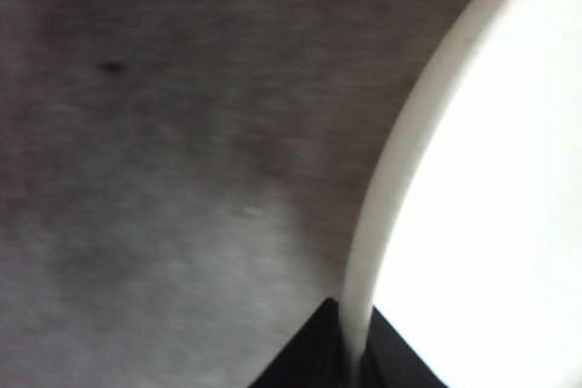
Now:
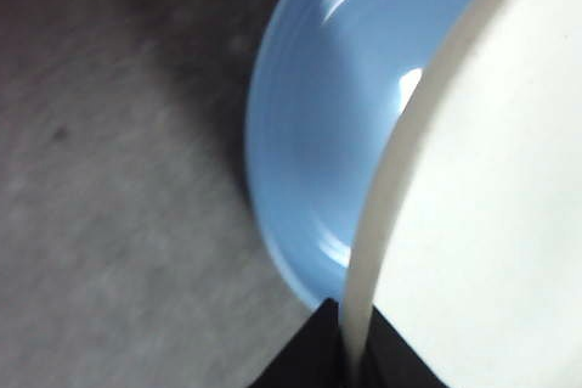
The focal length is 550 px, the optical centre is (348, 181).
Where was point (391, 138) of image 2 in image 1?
moved
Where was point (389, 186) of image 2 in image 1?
moved
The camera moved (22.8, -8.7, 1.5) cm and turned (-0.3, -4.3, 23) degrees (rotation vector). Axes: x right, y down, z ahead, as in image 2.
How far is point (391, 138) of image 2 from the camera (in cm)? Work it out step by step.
Same point in image 1: it moved, so can't triangulate
Depth: about 8.6 cm
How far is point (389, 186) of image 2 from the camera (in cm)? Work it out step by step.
Same point in image 1: it moved, so can't triangulate
Depth: about 8.3 cm
